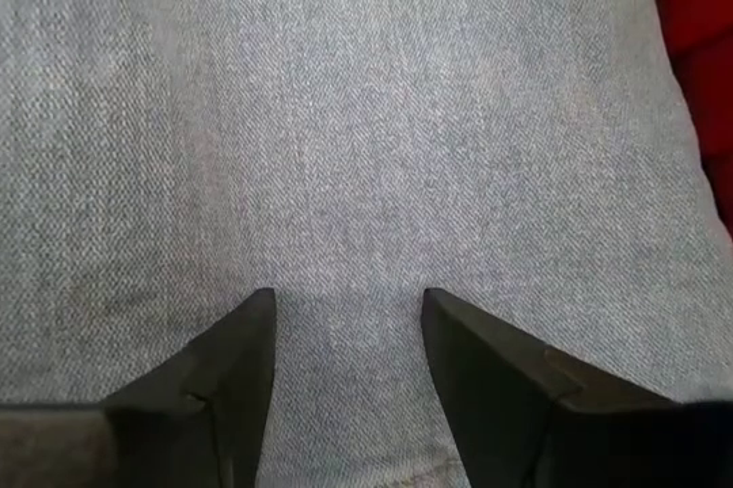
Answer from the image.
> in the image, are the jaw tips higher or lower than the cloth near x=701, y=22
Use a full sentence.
In the image, the jaw tips appear lower than the cloth near x=701, y=22.
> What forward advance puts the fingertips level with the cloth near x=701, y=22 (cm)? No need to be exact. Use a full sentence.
The gripper's remaining advance to be level with the cloth near x=701, y=22 is 5 centimetres.
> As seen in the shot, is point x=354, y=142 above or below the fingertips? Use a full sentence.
Point x=354, y=142 appears above the fingertips in the shot.
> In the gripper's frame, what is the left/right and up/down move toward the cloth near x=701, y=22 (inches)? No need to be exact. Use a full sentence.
Aligning the claw with the cloth near x=701, y=22 in the tool frame takes 4 inches right and 3 inches up.
